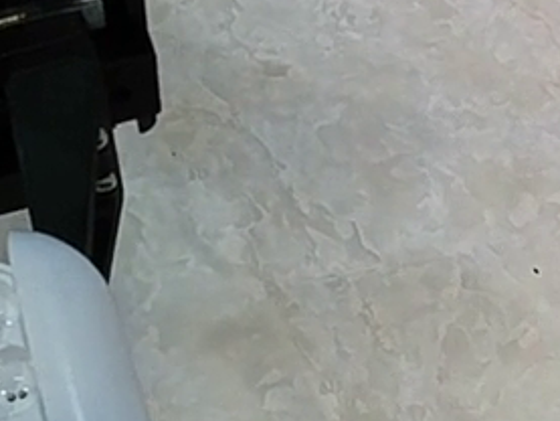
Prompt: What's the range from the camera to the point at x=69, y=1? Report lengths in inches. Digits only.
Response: 6.1

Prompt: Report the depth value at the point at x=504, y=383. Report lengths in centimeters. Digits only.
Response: 35.5

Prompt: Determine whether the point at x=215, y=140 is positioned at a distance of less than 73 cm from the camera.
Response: yes

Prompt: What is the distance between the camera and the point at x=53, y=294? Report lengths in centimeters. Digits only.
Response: 11.5

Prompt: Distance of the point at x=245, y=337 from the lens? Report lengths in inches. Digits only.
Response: 14.3

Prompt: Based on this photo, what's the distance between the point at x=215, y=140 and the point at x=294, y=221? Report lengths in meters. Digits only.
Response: 0.074

